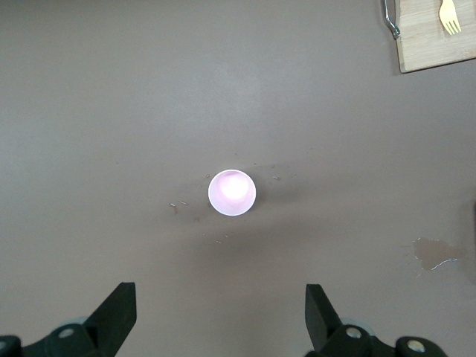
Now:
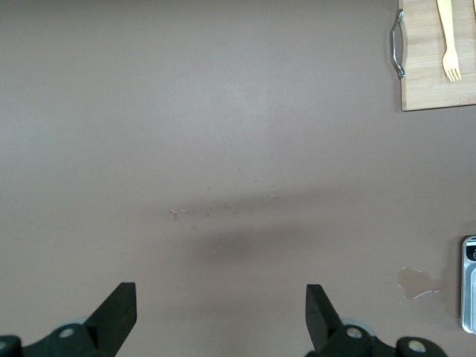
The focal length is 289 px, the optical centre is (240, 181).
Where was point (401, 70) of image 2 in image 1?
[395, 29]
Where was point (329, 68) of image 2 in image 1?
[319, 36]
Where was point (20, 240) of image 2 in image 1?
[19, 251]
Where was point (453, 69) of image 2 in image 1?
[451, 21]
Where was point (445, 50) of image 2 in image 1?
[441, 2]
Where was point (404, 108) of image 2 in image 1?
[402, 70]
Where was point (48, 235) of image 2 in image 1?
[47, 243]
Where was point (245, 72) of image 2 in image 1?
[232, 50]
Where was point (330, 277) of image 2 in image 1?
[343, 256]
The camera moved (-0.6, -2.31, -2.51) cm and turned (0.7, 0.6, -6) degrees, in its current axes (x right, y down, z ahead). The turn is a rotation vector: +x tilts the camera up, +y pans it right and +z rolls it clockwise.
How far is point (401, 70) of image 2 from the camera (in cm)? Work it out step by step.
Same point in image 1: (395, 29)
Lens distortion: small
Without the rotation = (395, 29) rotated by (-0.7, -0.6, 6) degrees = (405, 51)
Disparity in y = 51 - 70 = -19 px
Pixels from centre = 51 - 181 = -130 px
Depth = (focal length * move down - pixels from centre * move ahead) / disparity = (289 * (-2.31) - (-130) * (-2.51)) / (-19) = (-667.59 - 326.3) / (-19) = -993.89 / (-19) = 52.3 cm
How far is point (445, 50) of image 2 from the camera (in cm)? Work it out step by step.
Same point in image 1: (441, 2)
Lens distortion: small
Without the rotation = (441, 2) rotated by (-0.7, -0.6, 6) degrees = (452, 30)
Disparity in y = 30 - 50 = -20 px
Pixels from centre = 30 - 181 = -151 px
Depth = (focal length * move down - pixels from centre * move ahead) / disparity = (289 * (-2.31) - (-151) * (-2.51)) / (-20) = (-667.59 - 379.01) / (-20) = -1046.6 / (-20) = 52.3 cm
